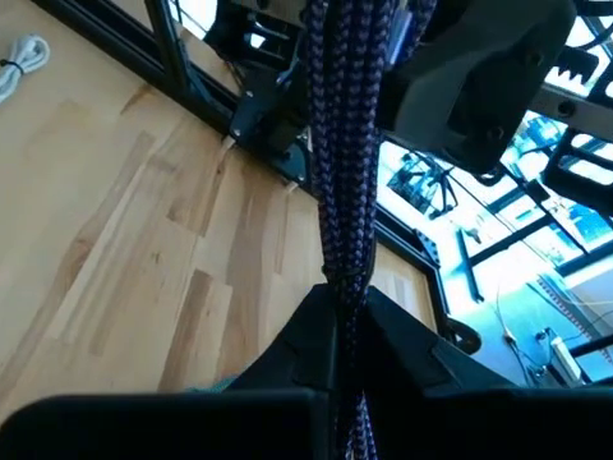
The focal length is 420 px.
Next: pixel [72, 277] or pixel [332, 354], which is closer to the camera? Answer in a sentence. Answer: Between pixel [72, 277] and pixel [332, 354], the one closer to the camera is pixel [332, 354].
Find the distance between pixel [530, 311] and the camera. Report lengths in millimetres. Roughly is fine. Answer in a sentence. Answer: Along the camera's viewing axis, pixel [530, 311] is 3716 mm out.
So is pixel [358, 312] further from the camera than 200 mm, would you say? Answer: No.
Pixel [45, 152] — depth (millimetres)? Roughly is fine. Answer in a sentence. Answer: The camera's distance to pixel [45, 152] comes out to 359 mm.
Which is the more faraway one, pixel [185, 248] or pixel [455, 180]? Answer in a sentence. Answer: Between pixel [455, 180] and pixel [185, 248], the one that lies farther from the camera is pixel [455, 180].
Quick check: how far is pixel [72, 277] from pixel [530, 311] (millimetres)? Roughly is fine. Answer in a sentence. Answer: Taking depth into account, pixel [72, 277] and pixel [530, 311] are 4119 mm apart.
